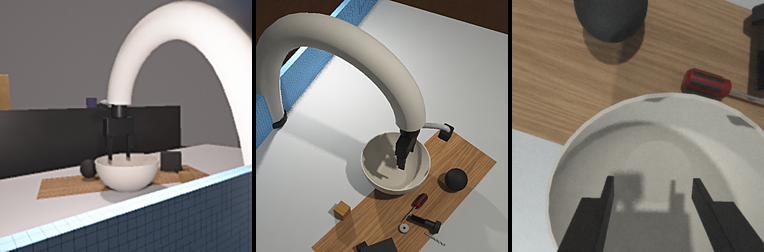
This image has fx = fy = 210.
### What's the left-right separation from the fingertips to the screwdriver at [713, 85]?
Close to 6.4 cm to the right.

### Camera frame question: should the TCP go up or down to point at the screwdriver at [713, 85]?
It has to go up to point at the screwdriver at [713, 85].

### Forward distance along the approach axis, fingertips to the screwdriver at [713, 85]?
6.9 cm along the approach axis.

